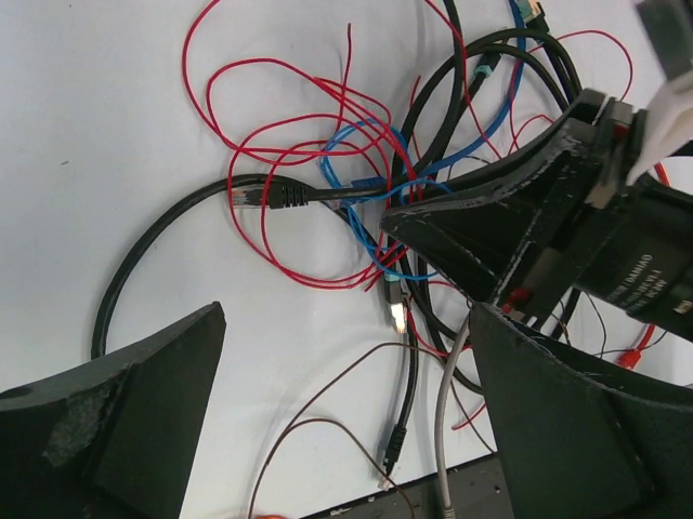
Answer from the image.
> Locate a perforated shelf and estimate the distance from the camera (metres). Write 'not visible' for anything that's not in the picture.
not visible
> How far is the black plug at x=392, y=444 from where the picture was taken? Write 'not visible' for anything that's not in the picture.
roughly 0.290 meters
